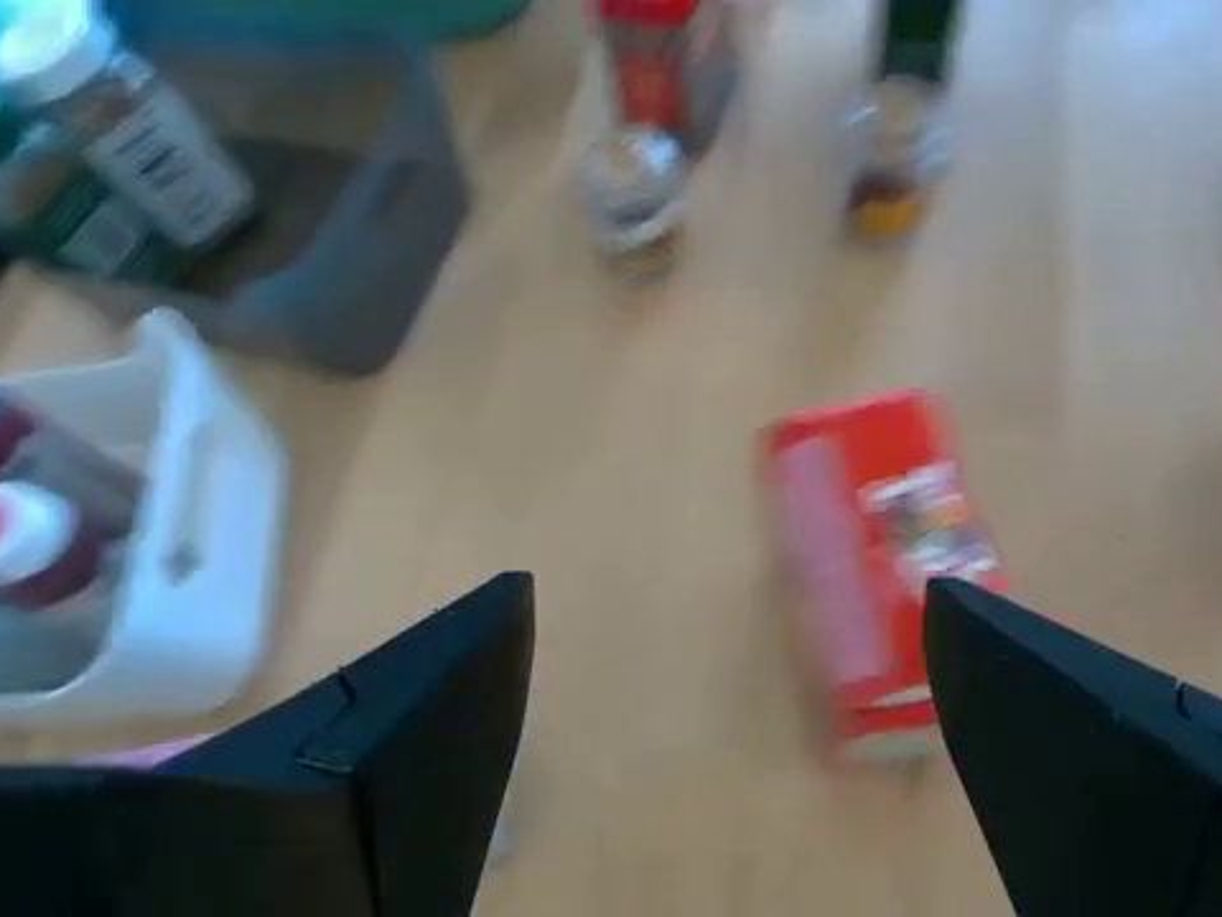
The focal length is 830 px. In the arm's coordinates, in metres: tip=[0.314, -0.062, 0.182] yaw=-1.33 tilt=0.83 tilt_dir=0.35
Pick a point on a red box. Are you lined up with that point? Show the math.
Red box: at (884, 599)
Where the gripper would land if it went straight down: (748, 782)
Error right in the image ≈ 0.031 m
Error up in the image ≈ 0.020 m
Image right, in the arm's axes = (cos(yaw), sin(yaw)) = (cos(-1.33), sin(-1.33)) = (0.238, -0.971)
Image up, in the arm's axes = (-sin(yaw), cos(yaw)) = (0.971, 0.238)
Move = error right × image right + error up × image up = 0.031 × (0.238, -0.971) + 0.020 × (0.971, 0.238) = (0.027, -0.025) m
Target = tip + move = (0.314, -0.062) + (0.027, -0.025) = (0.341, -0.087) m
Length of the move = √(0.027² + (-0.025)²) = 0.037 m
Lined up (within 0.02 m)? 0.037 ≥ 0.02, so no
